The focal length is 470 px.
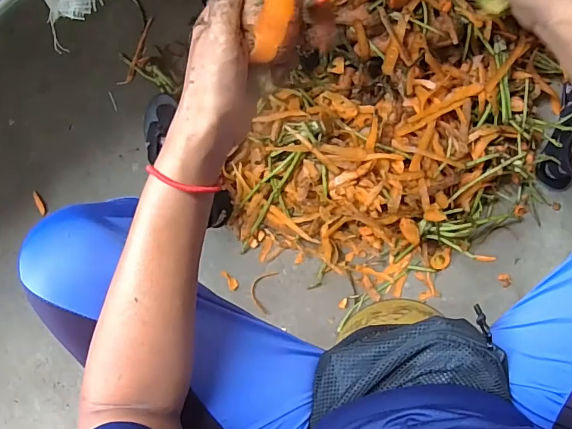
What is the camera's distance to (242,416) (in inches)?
15.72

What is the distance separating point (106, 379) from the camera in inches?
11.58

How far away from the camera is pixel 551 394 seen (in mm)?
352

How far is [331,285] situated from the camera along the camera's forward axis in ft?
2.757

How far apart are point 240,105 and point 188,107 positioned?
35mm

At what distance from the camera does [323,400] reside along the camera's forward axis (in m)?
0.425

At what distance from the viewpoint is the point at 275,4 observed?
0.282 meters

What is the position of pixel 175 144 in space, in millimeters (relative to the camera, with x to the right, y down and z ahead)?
(-73, -47, 300)

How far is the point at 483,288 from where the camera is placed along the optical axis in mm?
786

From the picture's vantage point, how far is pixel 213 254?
867mm

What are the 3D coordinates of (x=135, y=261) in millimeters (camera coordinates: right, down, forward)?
(-103, 30, 306)

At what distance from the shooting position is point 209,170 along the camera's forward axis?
31.5 centimetres

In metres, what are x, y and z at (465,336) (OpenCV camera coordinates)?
(0.162, 0.108, 0.389)

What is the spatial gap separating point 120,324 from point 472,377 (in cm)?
30.7

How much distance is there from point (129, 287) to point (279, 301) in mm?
578
